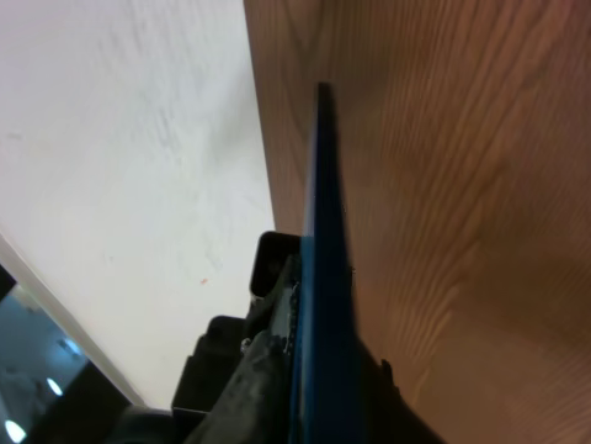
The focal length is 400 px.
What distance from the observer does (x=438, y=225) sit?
0.447 meters

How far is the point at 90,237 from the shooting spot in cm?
49.8

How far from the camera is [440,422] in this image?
701 mm

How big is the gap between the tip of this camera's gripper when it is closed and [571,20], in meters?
0.296

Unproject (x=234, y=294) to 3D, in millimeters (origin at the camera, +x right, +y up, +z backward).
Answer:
(-118, -140, -776)

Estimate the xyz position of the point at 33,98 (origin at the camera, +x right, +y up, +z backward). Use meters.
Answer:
(-0.250, 0.118, -0.379)

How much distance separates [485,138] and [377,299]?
344 mm

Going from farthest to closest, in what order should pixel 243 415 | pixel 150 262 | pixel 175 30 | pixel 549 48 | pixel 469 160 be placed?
1. pixel 150 262
2. pixel 175 30
3. pixel 469 160
4. pixel 549 48
5. pixel 243 415

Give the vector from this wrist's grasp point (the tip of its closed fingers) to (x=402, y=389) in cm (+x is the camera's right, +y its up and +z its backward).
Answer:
(19.7, -27.5, -64.2)

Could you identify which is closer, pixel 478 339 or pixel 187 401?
pixel 187 401

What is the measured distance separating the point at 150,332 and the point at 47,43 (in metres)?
0.456

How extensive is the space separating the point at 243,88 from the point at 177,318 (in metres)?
0.401

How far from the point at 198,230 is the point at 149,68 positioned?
25.6 cm

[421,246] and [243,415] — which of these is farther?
[421,246]

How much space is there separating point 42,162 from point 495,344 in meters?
0.556

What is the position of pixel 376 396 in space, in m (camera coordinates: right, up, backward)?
(0.013, -0.028, -0.065)

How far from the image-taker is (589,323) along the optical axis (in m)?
0.375

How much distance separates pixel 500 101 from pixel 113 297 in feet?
1.755

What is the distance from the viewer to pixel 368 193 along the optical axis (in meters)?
0.503

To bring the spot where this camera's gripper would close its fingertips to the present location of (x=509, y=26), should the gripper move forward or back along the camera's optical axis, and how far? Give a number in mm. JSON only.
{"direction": "forward", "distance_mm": 192}

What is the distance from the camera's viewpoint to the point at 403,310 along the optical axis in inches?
23.33

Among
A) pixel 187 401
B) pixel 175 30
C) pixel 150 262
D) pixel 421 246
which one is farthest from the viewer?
pixel 150 262

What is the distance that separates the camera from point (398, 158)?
43.5cm

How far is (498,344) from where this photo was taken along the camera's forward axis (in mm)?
483

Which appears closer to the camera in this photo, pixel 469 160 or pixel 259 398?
pixel 259 398

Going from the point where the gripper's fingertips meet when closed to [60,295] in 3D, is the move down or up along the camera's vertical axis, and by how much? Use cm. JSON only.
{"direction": "down", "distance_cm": 5.9}

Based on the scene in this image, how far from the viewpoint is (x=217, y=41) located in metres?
0.484
